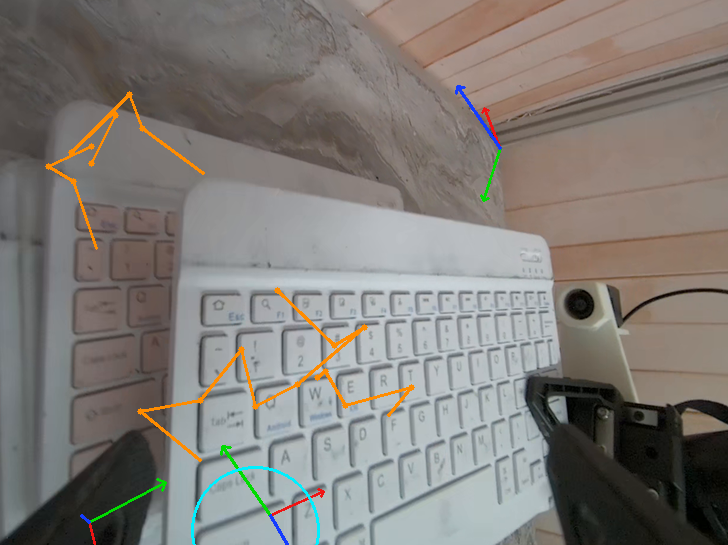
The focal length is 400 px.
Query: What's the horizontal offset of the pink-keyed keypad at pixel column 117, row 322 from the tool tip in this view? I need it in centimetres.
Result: Roughly 8.6 centimetres left for the pink-keyed keypad at pixel column 117, row 322.
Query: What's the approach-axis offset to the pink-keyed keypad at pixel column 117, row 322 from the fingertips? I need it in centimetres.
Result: About 5.3 centimetres.
